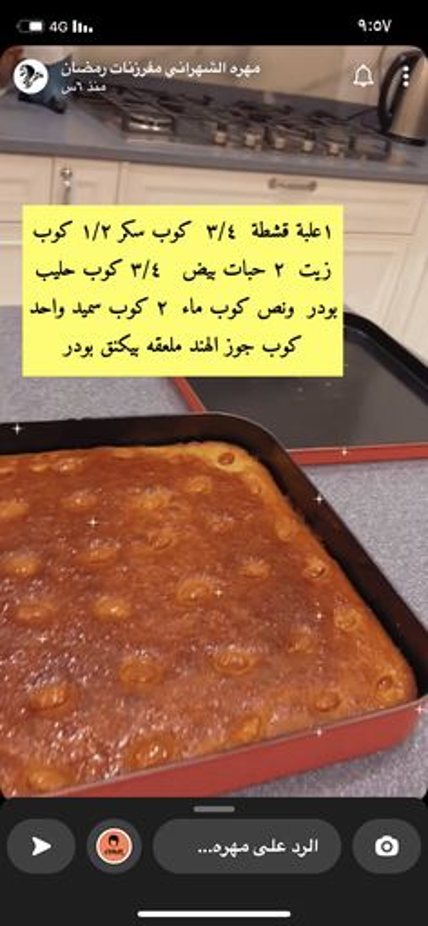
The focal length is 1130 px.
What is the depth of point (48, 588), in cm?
153.6
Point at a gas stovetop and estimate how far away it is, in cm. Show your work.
Location: (234, 122)
Endpoints: (78, 96), (387, 144)
Span in the image = sqrt((387 - 78)^2 + (144 - 96)^2) = 313 px
Real span ≈ 82.0 cm
Distance from the camera = focal length * real span / span in the image = 1130 * 82.0 / 313 = 296.0 cm
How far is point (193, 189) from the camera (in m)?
2.841
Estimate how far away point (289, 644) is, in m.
1.529
